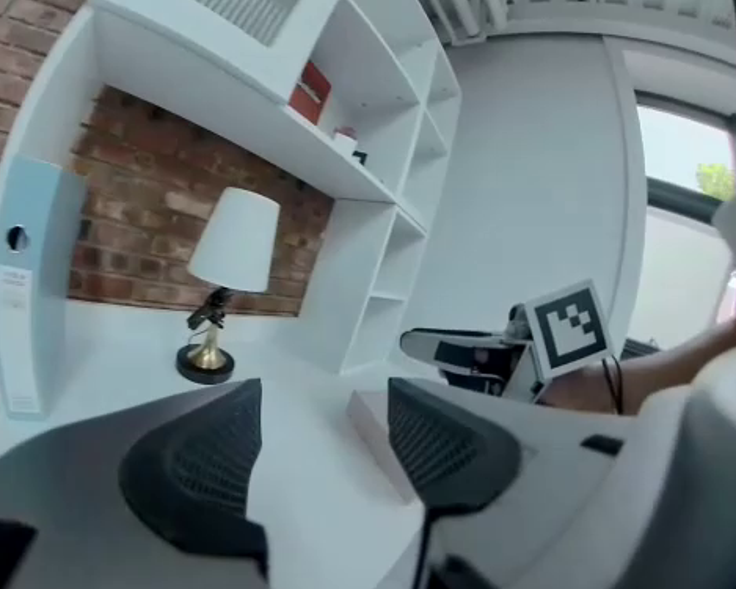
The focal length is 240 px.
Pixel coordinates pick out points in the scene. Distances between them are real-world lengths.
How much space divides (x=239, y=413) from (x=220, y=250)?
353mm

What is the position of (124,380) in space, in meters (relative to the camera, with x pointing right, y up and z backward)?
(-0.406, -0.170, -0.274)

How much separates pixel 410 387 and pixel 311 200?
0.765 m

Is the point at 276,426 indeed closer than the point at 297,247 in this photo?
Yes

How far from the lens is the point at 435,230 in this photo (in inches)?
35.64

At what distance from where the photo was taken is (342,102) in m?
0.612

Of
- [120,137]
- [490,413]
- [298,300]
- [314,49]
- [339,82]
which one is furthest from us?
[298,300]

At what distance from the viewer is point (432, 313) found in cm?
87.6

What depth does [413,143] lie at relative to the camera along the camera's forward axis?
0.594 metres

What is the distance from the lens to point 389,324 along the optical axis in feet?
2.952

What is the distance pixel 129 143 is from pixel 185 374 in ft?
1.661

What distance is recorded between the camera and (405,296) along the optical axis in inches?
34.77

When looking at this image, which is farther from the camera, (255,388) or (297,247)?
(297,247)

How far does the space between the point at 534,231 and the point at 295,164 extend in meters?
0.815

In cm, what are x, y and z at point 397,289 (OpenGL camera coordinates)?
(11.2, 1.7, -89.6)

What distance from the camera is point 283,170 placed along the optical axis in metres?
0.616

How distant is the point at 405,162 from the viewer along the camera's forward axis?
1.941 feet

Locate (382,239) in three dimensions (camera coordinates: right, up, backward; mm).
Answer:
(40, 148, -633)

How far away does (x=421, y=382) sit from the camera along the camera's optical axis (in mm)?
99

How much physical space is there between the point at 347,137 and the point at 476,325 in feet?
2.326

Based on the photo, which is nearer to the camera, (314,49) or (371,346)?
(314,49)

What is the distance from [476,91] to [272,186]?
51.02 inches

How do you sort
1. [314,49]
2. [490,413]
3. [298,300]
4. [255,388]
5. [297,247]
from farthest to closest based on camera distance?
1. [298,300]
2. [297,247]
3. [314,49]
4. [255,388]
5. [490,413]
